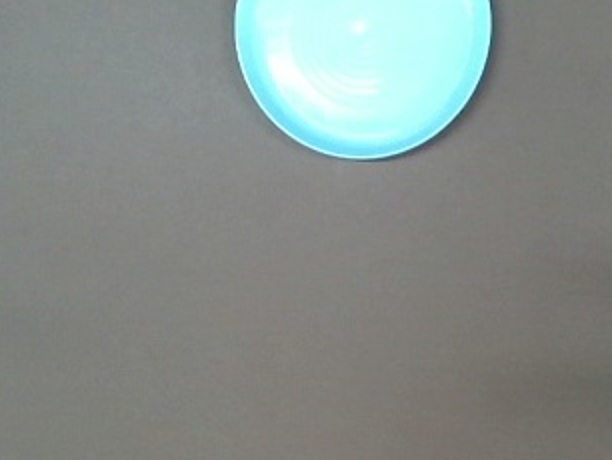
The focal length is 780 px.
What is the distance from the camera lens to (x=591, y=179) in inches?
22.05

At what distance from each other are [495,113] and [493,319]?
156 millimetres

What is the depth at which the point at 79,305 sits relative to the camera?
650 mm

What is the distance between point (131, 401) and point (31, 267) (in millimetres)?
135

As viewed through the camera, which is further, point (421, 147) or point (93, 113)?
point (93, 113)

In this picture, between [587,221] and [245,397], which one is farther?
[245,397]

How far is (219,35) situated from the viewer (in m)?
0.605

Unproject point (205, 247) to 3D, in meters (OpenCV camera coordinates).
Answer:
(-0.078, 0.014, 0.624)

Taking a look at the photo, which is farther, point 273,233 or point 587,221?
point 273,233

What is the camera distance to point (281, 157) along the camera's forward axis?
1.985 feet

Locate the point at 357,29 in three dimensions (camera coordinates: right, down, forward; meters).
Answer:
(0.038, -0.146, 0.578)

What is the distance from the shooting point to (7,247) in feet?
2.156

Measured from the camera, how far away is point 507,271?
57.8 centimetres

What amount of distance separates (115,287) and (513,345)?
1.051 ft

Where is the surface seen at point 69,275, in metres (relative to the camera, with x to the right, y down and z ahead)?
(-0.190, 0.038, 0.649)

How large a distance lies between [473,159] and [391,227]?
8.0 cm

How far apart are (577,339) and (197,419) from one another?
312 millimetres

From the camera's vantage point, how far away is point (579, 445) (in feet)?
1.901

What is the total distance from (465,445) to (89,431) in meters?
0.313

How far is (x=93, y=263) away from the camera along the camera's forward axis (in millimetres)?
644

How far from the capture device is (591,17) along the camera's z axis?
1.804 ft
